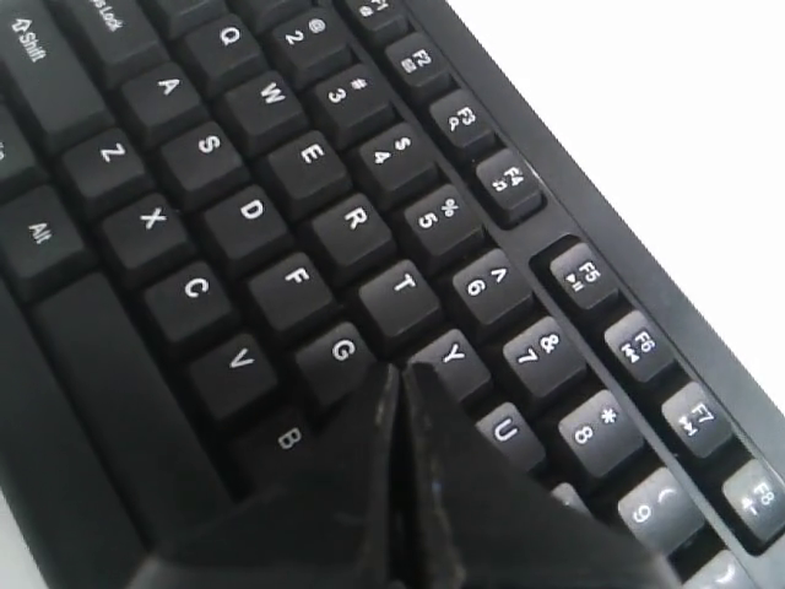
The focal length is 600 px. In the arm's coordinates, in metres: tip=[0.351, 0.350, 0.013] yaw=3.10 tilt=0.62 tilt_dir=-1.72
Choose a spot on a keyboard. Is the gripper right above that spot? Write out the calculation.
Keyboard: at (265, 196)
Where the gripper would land: (397, 440)
Gap right in the image ≈ -0.031 m
Gap up in the image ≈ 0.053 m
Image right, in the arm's axes = (cos(yaw), sin(yaw)) = (cos(3.10), sin(3.10)) = (-0.999, 0.042)
Image up, in the arm's axes = (-sin(yaw), cos(yaw)) = (-0.042, -0.999)
Move = gap right · image right + gap up · image up = -0.031 · (-0.999, 0.042) + 0.053 · (-0.042, -0.999) = (0.029, -0.054) m
New position = tip + move = (0.351, 0.350) + (0.029, -0.054) = (0.380, 0.296) m
Length of the move = √(0.029² + (-0.054)²) = 0.061 m
Lined up (within 0.02 m)? 0.061 ≥ 0.02, so no
